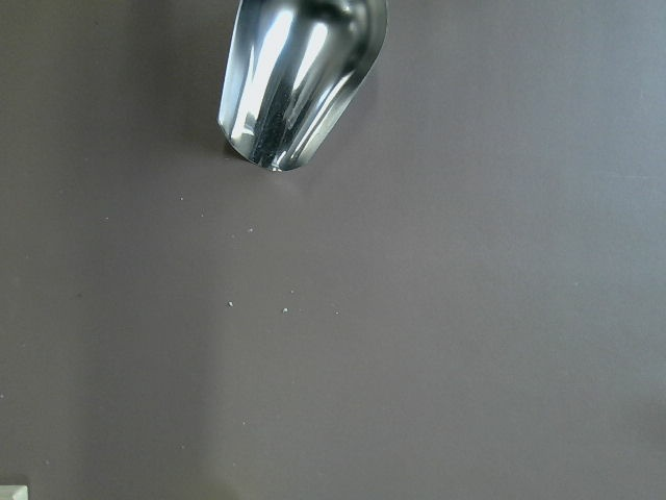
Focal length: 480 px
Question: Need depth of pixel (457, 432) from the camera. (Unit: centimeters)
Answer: Approx. 36.1 centimetres.

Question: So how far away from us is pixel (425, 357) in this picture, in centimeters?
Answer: Approx. 35.9 centimetres.

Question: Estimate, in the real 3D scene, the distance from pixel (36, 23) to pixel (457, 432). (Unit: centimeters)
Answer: Approx. 42.5 centimetres.

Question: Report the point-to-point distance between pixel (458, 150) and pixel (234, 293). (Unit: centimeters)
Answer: Approx. 19.6 centimetres.

